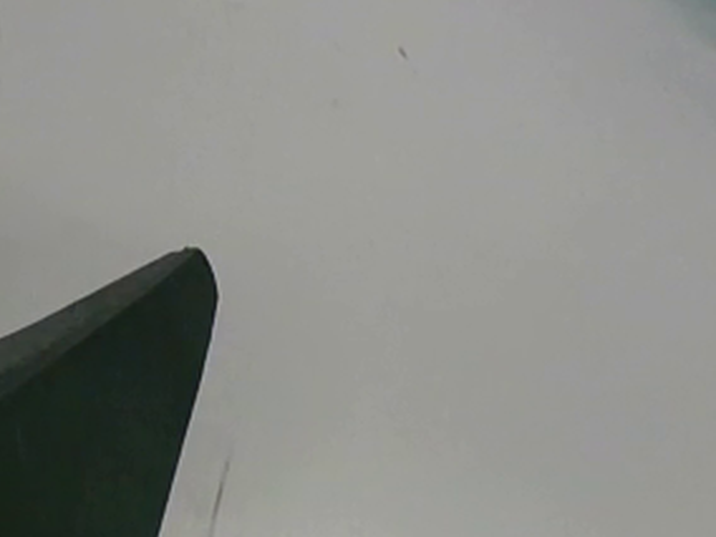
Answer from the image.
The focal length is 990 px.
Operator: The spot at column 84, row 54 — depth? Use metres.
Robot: Roughly 0.438 m.
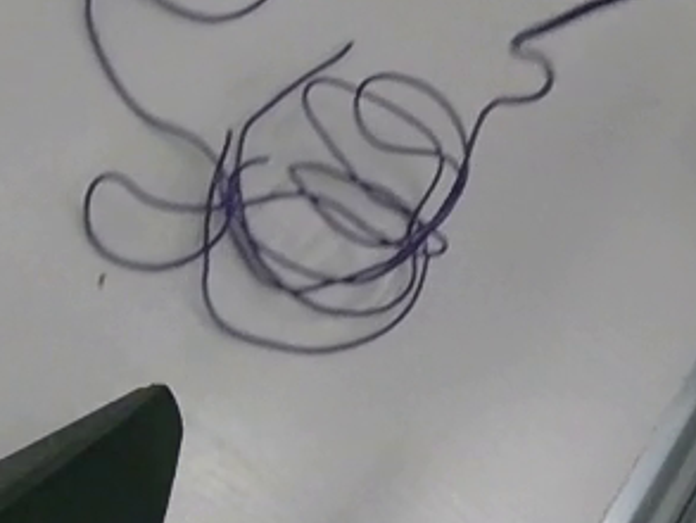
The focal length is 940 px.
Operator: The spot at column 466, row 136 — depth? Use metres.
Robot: Roughly 0.379 m.
